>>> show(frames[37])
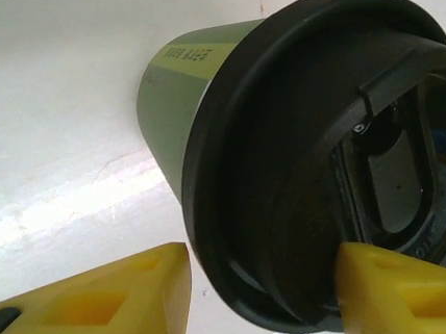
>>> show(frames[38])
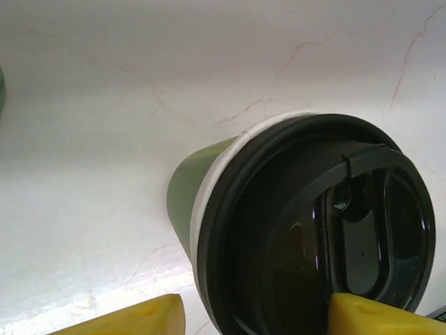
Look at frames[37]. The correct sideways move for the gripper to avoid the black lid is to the left.
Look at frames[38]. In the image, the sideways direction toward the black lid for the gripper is right.
